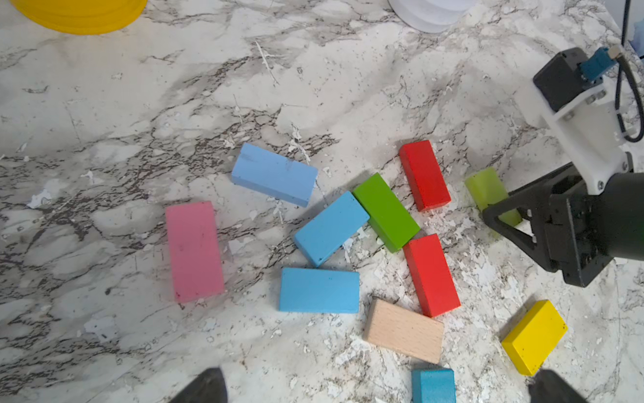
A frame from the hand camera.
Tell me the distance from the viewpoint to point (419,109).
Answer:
33.1 centimetres
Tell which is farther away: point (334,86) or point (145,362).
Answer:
point (334,86)
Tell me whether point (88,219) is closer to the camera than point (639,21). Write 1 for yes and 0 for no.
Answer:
1
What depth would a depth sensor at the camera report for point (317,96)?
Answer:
31.2 centimetres
